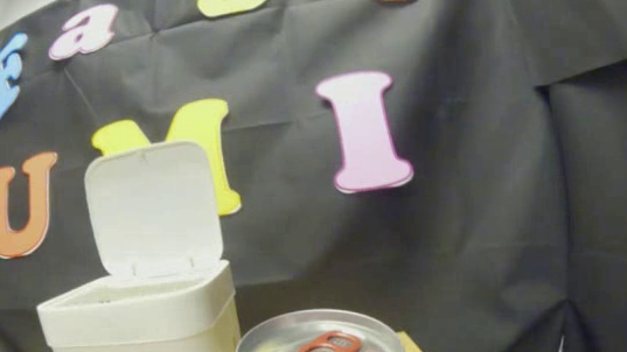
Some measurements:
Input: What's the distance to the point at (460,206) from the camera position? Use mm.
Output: 777 millimetres
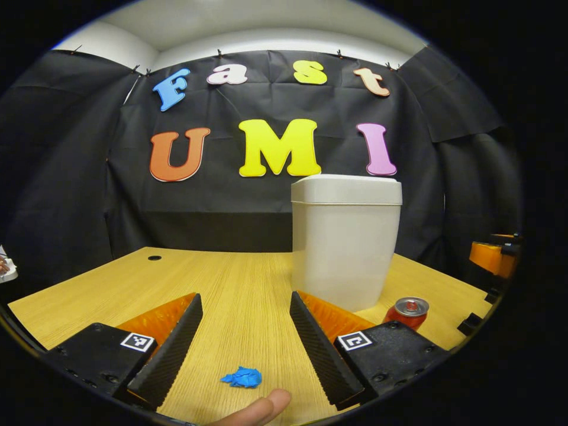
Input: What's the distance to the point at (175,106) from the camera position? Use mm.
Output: 691 millimetres
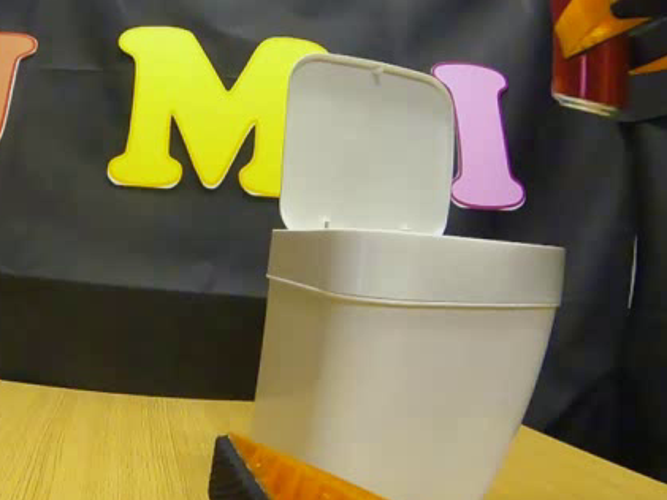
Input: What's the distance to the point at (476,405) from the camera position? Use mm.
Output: 303 millimetres
